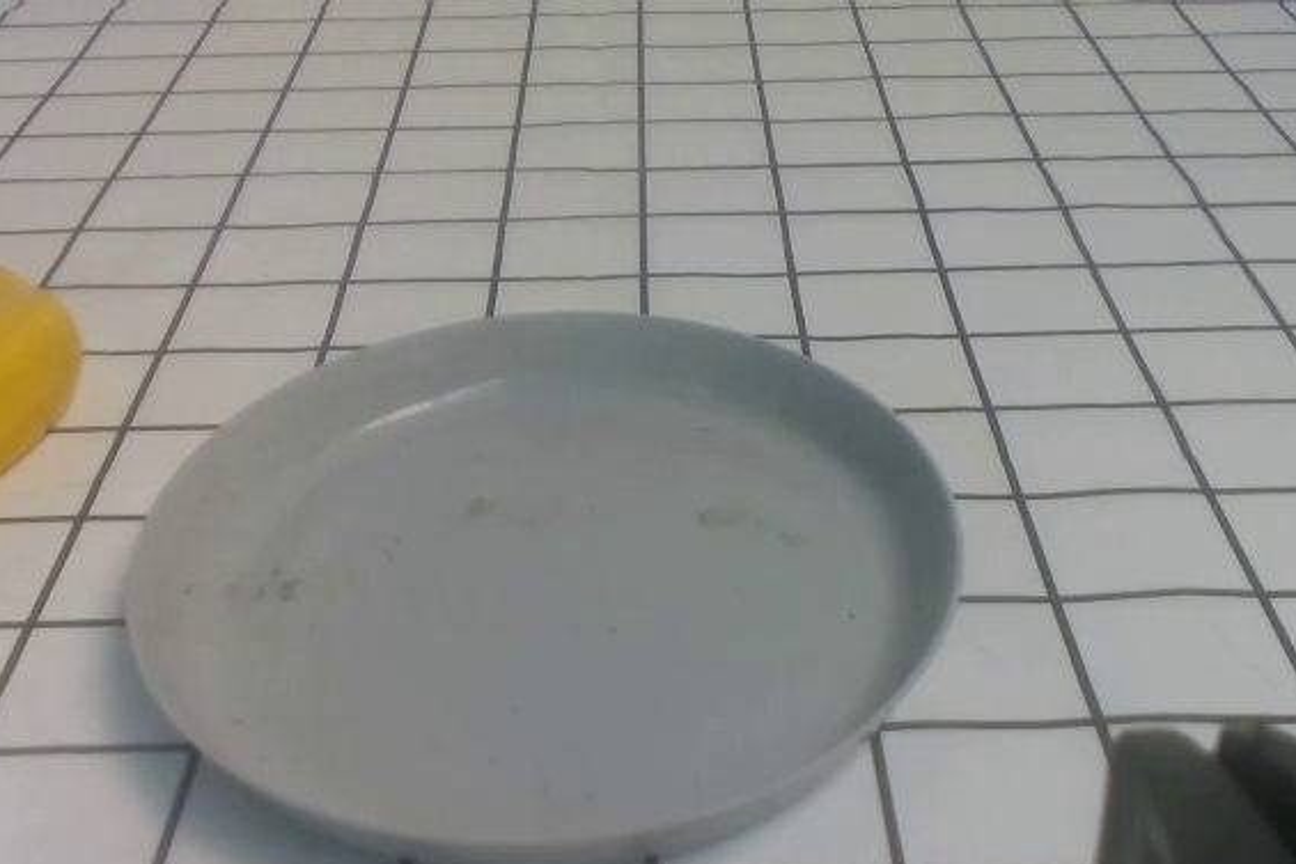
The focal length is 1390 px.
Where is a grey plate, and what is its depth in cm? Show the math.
Position in the image: (542, 576)
Edge pixels: (125, 593), (957, 593)
Span in the image = 957 - 125 = 832 px
Actual span ≈ 18.7 cm
Distance = focal length * actual span / span in the image = 1390 * 18.7 / 832 = 31.2 cm
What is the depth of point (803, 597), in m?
0.335
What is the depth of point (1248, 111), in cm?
55.1
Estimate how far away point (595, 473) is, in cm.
37.4
